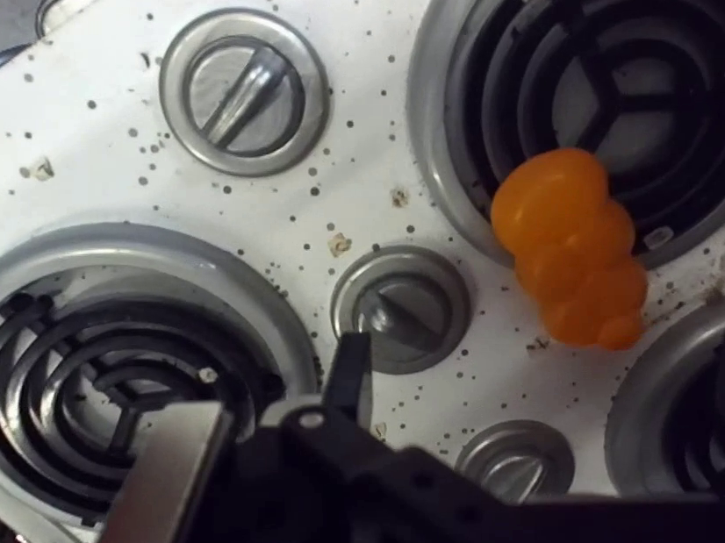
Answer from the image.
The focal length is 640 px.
[request] How far away from the viewer does the orange toy located at (570,250) sit? [cm] Answer in JSON.
[reply] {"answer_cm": 21.2}
[request] In the real world, how wide is the orange toy located at (570,250)? [cm] Answer in JSON.
[reply] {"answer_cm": 4.4}
[request] Length of the orange toy located at (570,250)? [cm] Answer in JSON.
[reply] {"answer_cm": 7.5}
